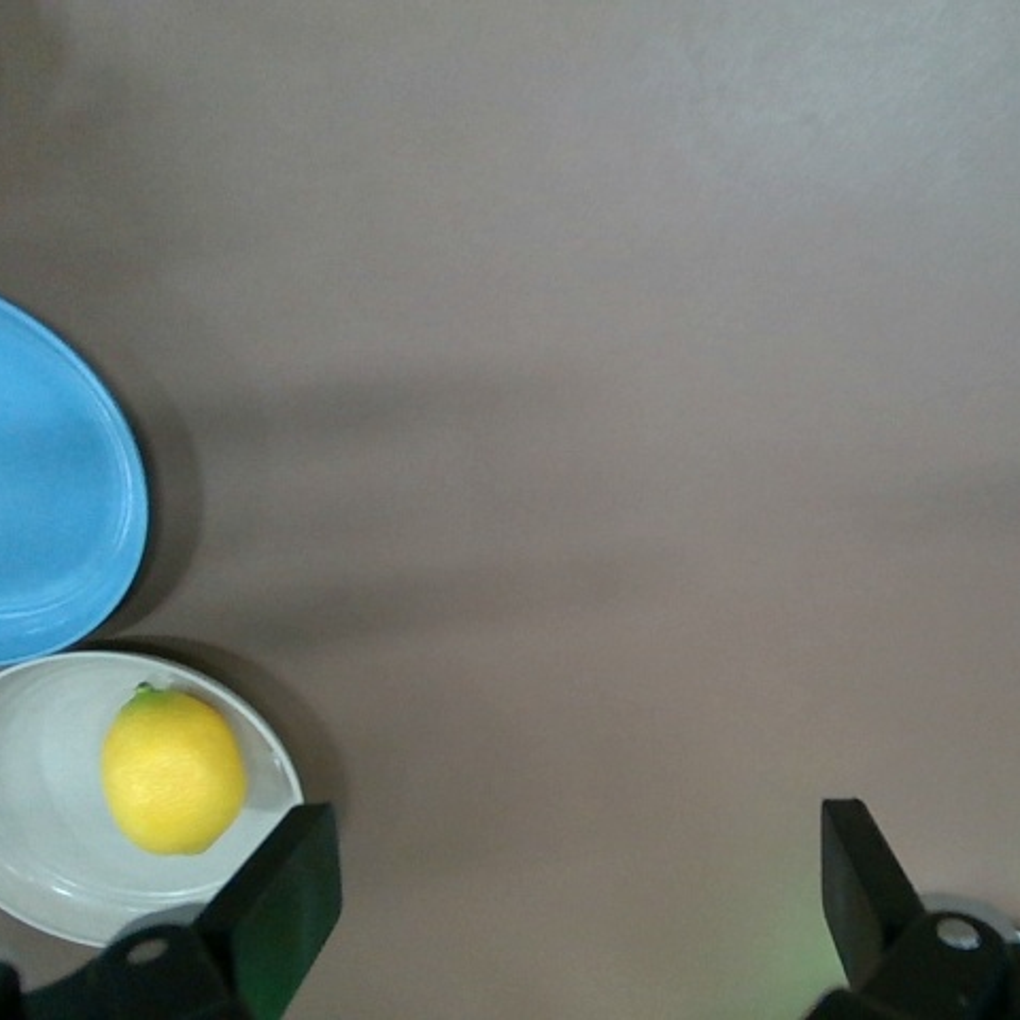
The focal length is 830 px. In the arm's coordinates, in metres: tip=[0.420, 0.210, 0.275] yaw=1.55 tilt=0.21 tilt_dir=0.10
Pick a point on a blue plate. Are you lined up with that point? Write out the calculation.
Blue plate: pixel (47, 472)
Where the gripper would land: (595, 459)
Offset right in the image ≈ -0.277 m
Offset up in the image ≈ -0.002 m
Image right, in the arm's axes = (cos(yaw), sin(yaw)) = (cos(1.55), sin(1.55)) = (0.021, 1.000)
Image up, in the arm's axes = (-sin(yaw), cos(yaw)) = (-1.000, 0.021)
Move = offset right × image right + offset up × image up = -0.277 × (0.021, 1.000) + (-0.002) × (-1.000, 0.021) = (-0.004, -0.277) m
New position = tip + move = (0.420, 0.210) + (-0.004, -0.277) = (0.416, -0.067) m
Length of the move = √((-0.004)² + (-0.277)²) = 0.277 m
Lined up (within 0.02 m)? 0.277 ≥ 0.02, so no
